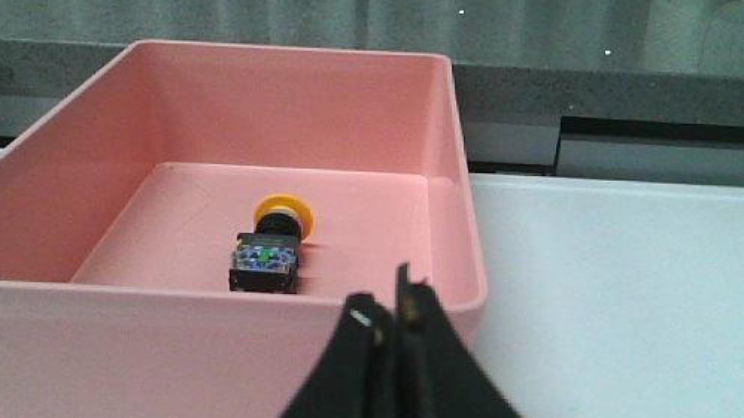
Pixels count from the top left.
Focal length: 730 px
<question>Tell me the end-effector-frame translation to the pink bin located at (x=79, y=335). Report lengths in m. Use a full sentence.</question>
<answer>You'd move 0.121 m to the left, 0.099 m down and 0.145 m forward.</answer>
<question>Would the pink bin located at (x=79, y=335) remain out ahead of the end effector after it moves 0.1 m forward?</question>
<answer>Yep</answer>
